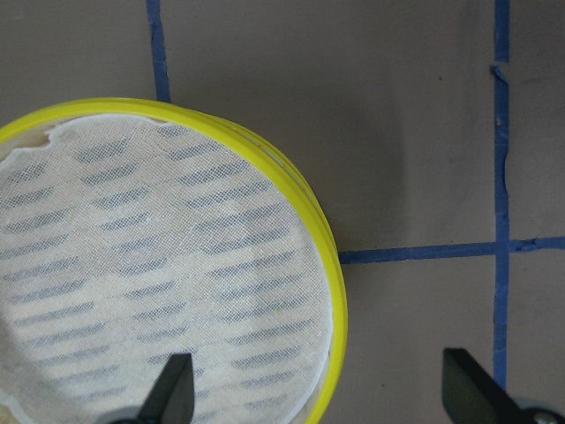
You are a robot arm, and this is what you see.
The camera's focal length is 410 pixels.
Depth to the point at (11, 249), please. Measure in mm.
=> 230
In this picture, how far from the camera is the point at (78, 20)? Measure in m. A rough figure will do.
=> 0.30
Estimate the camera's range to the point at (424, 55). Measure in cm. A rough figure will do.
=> 29
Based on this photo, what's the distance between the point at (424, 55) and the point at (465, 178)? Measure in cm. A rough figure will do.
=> 9
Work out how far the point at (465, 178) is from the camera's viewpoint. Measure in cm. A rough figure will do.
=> 30
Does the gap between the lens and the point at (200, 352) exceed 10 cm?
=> yes
